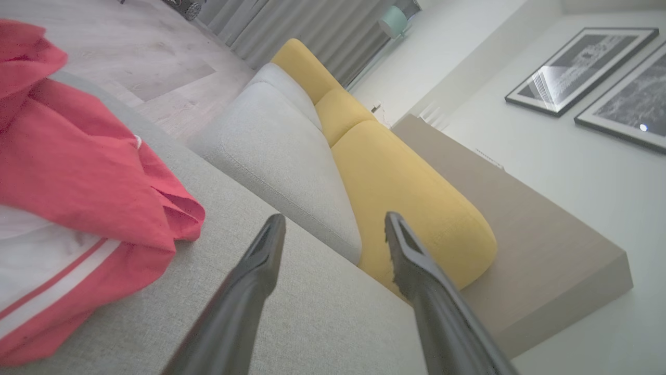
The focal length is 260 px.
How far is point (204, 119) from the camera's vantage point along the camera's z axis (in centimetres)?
132.0

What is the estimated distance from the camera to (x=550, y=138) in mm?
1269

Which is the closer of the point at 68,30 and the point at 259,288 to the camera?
the point at 259,288

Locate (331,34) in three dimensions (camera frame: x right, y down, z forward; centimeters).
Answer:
(-2.3, -209.8, 320.3)

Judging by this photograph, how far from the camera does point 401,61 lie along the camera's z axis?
259.8 cm

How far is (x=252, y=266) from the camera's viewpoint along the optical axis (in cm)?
7.9

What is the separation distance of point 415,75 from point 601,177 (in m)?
1.57

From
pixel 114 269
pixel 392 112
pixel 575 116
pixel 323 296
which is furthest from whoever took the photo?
pixel 392 112

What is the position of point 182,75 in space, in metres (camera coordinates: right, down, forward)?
(-0.902, -0.742, 1.496)

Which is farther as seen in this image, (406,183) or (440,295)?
(406,183)

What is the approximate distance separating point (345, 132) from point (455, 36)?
1.35m

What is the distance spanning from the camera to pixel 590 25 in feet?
4.80

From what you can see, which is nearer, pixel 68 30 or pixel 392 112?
pixel 68 30

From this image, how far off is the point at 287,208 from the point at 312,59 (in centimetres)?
245.8

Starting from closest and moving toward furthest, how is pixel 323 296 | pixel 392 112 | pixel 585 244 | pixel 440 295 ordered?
pixel 440 295 → pixel 323 296 → pixel 585 244 → pixel 392 112

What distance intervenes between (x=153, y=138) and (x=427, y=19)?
3391mm

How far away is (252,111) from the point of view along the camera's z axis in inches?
32.97

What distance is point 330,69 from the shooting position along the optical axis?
340.3cm

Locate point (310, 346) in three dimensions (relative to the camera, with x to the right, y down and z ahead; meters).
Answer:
(-0.026, 0.172, 0.293)

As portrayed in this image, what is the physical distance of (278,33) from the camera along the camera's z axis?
3.11 m

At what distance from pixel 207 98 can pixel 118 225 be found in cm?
166.3

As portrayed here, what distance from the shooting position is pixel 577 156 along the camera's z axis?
3.682 feet

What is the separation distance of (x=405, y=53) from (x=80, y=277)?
3.08 metres
